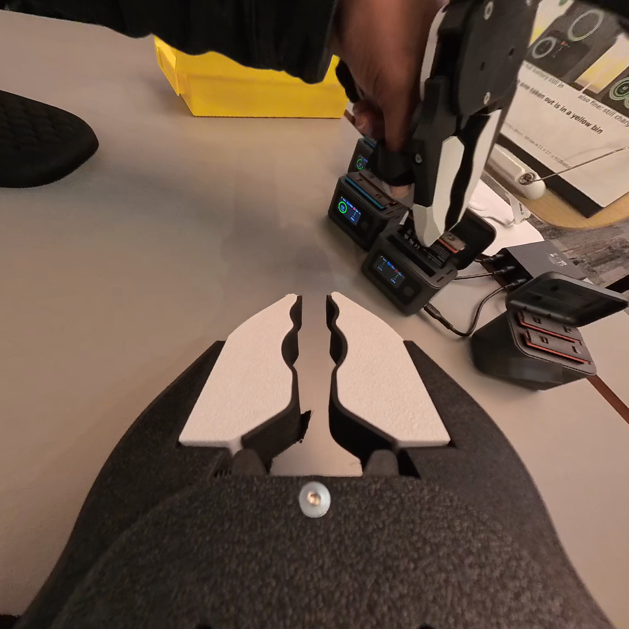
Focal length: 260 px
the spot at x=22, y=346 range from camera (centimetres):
17.5
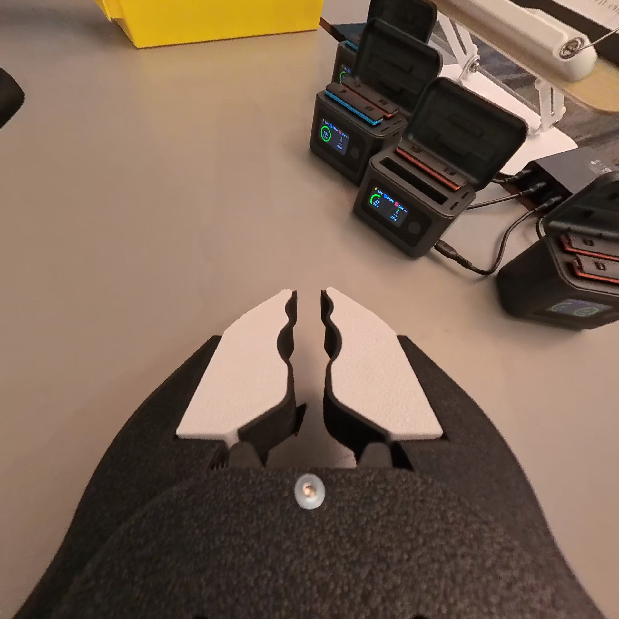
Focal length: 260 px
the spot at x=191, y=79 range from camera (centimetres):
29.5
